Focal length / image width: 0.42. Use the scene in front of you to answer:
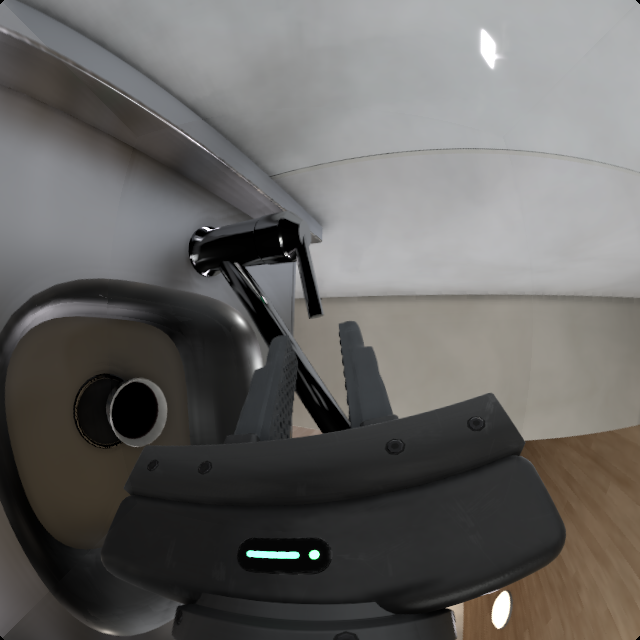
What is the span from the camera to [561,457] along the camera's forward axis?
4.509 ft

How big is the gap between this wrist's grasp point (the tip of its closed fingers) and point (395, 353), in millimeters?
1046

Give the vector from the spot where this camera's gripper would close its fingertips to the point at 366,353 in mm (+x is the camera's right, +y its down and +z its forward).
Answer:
(21, 1, -39)

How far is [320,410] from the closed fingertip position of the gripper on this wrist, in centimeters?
5.9

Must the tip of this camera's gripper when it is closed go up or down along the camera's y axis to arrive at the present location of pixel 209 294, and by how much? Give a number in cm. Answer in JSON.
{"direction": "up", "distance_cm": 4.0}

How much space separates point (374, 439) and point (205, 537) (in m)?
0.046

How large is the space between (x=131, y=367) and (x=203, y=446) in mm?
336

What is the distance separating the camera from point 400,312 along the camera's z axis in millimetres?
1142

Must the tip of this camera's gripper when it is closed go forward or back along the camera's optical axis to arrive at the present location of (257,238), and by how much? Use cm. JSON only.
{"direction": "forward", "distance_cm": 5.9}

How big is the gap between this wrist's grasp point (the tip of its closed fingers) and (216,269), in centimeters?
15.7

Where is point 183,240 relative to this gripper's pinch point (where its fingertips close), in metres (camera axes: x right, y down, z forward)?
(-0.131, -0.091, 0.079)

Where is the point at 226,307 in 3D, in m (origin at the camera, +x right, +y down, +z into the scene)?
(-0.109, -0.015, 0.302)

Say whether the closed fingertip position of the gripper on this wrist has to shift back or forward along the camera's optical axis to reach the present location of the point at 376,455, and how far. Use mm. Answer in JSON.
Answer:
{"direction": "back", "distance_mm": 98}

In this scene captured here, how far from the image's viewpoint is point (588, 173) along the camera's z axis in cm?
16.7

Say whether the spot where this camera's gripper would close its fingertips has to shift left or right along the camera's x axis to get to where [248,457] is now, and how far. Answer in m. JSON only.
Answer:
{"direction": "left", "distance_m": 0.017}

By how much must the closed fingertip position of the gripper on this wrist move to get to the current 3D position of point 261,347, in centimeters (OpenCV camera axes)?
(-7.8, 2.4, 20.9)

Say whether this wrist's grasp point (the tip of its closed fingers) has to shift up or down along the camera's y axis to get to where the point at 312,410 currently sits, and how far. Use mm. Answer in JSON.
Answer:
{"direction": "down", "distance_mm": 52}

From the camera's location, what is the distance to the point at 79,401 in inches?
9.09

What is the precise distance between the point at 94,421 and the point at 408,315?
1.119m

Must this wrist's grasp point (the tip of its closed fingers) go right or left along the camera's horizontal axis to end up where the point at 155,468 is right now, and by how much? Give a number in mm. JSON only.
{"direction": "left", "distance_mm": 48}
